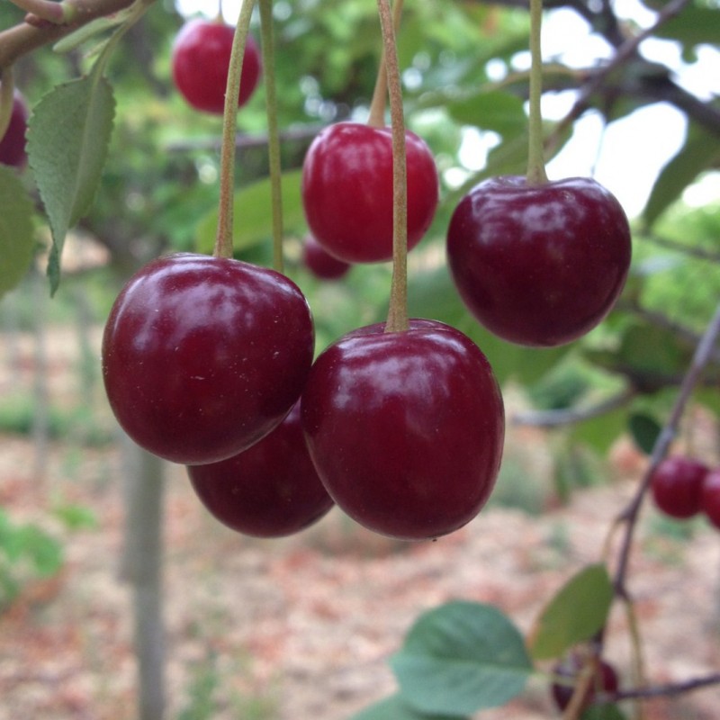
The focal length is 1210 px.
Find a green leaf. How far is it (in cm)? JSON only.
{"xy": [70, 153], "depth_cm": 14.5}
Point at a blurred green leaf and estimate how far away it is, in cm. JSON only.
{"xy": [256, 214], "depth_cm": 22.6}
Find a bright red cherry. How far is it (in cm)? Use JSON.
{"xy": [405, 427], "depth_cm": 12.9}
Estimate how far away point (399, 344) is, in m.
0.13
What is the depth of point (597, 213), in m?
0.14
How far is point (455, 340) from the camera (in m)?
0.13
